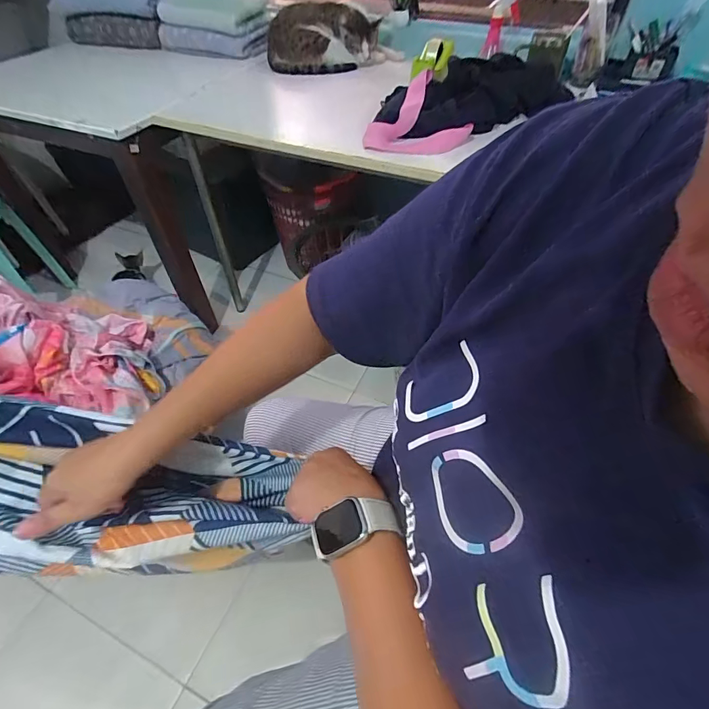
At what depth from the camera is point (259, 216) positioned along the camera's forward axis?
147.0cm

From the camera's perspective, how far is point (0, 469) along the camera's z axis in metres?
0.441

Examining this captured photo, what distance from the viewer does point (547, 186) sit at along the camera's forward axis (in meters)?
0.212

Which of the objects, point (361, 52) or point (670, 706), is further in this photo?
point (361, 52)

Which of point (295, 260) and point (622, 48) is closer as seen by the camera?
point (622, 48)

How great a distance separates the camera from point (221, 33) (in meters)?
1.213

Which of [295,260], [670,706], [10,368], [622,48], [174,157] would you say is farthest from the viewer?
[295,260]

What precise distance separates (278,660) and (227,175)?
123.2 cm

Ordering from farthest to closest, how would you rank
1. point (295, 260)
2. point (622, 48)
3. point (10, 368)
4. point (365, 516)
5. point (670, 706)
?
1. point (295, 260)
2. point (622, 48)
3. point (10, 368)
4. point (365, 516)
5. point (670, 706)

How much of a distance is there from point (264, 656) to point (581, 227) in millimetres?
927

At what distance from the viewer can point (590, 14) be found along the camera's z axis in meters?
0.960

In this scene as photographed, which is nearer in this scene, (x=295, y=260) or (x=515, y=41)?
(x=515, y=41)

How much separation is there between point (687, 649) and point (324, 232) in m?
1.428

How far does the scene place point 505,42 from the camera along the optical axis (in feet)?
3.853

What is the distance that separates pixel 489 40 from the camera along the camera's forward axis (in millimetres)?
1062

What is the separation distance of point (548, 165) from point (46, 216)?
1897 millimetres

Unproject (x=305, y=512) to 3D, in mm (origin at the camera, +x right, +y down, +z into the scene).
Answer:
(-46, 148, 386)

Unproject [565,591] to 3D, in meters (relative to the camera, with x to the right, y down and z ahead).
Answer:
(0.100, 0.113, 0.196)

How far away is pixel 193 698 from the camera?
0.823m

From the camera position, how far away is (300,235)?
4.769ft

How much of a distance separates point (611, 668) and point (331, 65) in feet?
4.512

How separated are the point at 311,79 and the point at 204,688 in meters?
1.465

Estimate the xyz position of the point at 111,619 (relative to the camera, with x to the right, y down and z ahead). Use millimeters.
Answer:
(-479, 521, 811)
